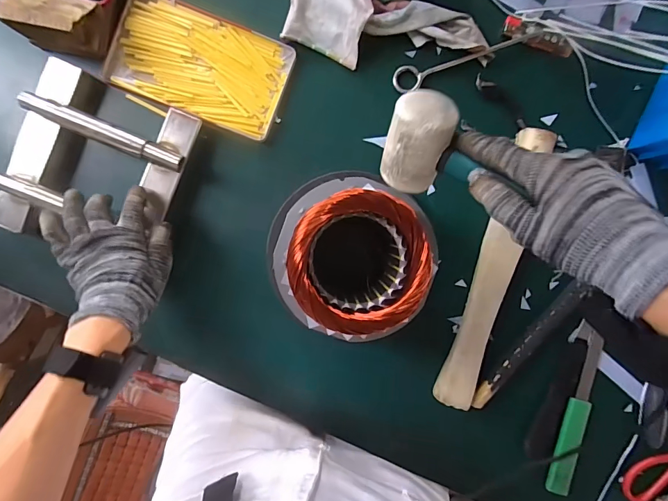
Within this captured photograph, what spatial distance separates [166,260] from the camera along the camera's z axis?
0.404 meters

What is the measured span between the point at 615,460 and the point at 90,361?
597 mm

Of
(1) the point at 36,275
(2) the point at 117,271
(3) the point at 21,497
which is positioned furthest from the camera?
(1) the point at 36,275

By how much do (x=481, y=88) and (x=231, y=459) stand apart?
1.655ft

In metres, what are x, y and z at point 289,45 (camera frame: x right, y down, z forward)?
(-0.052, -0.242, 0.467)

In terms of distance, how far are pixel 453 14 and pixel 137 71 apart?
0.371m

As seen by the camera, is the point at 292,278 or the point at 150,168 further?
the point at 150,168

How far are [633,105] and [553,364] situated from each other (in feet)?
1.093

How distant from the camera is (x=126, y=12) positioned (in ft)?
1.484

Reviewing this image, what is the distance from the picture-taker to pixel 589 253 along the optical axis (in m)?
0.231

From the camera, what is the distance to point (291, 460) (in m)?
0.413

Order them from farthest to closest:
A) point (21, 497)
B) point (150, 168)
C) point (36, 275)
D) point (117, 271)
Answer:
point (36, 275) > point (150, 168) > point (117, 271) > point (21, 497)

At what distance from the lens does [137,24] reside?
45.5 centimetres

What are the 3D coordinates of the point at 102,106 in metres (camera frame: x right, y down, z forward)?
(-0.271, -0.169, 0.463)

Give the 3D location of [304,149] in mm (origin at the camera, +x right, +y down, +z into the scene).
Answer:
(-36, -124, 484)

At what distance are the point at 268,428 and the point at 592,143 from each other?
0.529 m

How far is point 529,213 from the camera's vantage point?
25.8 cm

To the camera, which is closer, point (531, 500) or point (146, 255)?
point (146, 255)

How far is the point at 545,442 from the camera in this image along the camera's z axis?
0.492 meters

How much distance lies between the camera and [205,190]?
460mm

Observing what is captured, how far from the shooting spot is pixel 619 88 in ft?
1.598

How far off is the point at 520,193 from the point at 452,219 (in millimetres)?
220

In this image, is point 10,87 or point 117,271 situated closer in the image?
point 117,271
